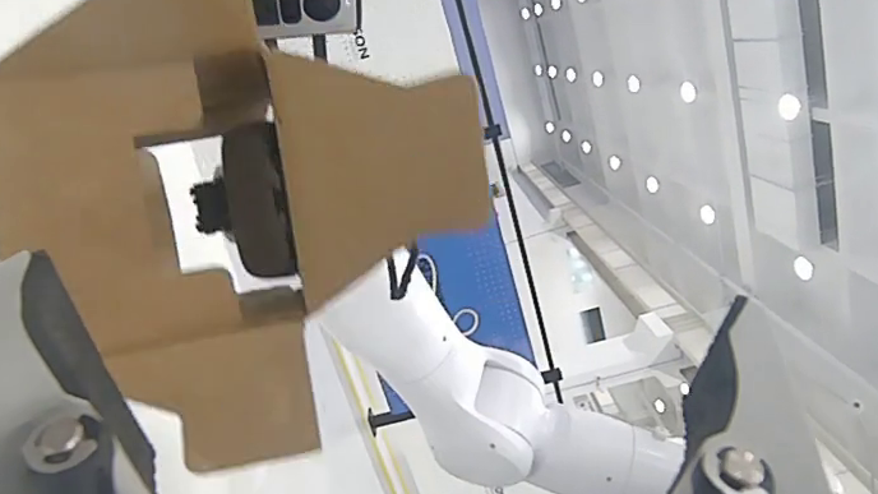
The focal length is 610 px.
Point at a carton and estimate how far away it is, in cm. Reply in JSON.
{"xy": [161, 55], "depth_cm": 15.5}
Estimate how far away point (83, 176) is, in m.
0.161
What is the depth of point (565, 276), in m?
6.636
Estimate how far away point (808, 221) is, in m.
4.822
